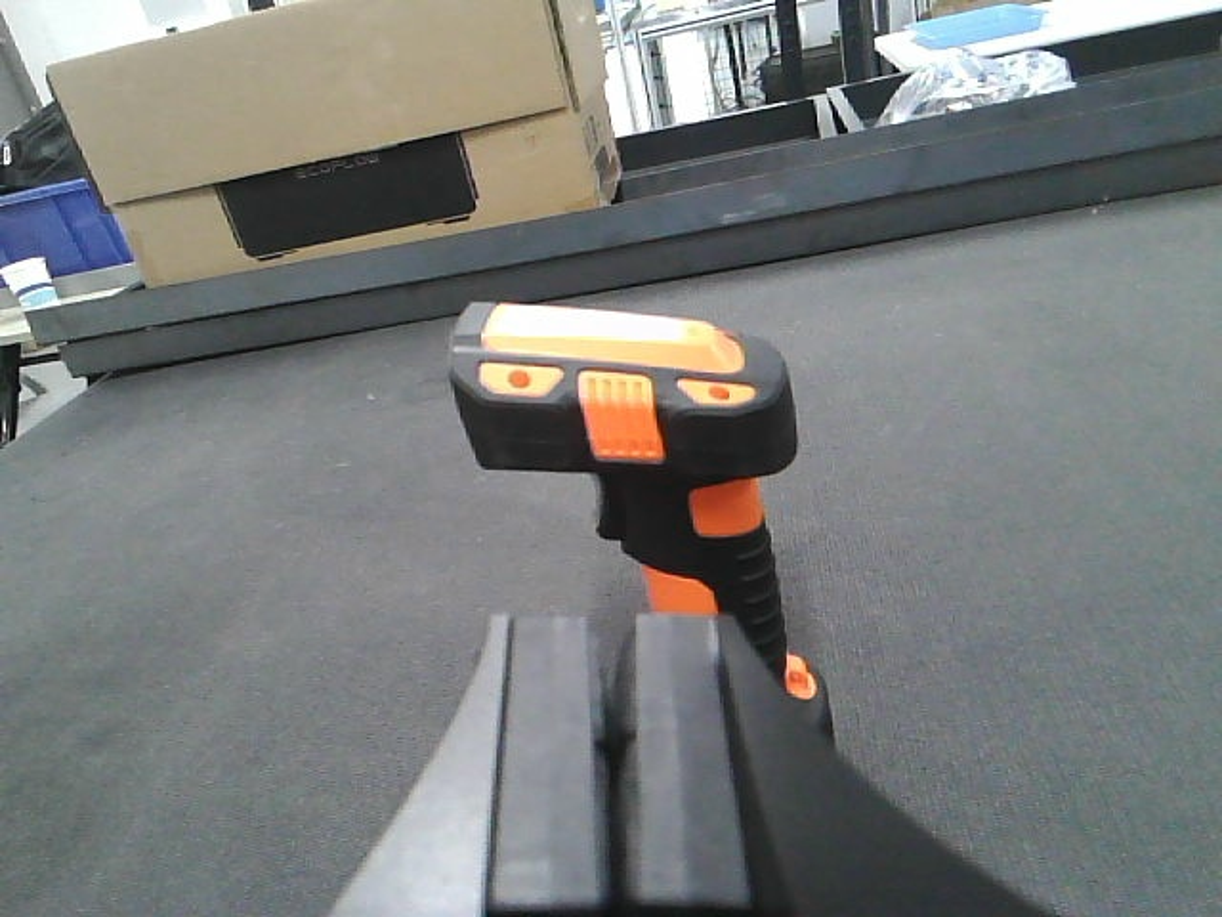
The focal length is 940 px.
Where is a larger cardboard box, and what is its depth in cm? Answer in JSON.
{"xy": [316, 128], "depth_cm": 87.9}
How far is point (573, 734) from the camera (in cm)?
9.1
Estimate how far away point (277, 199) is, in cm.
91.8
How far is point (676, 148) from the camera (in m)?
1.621
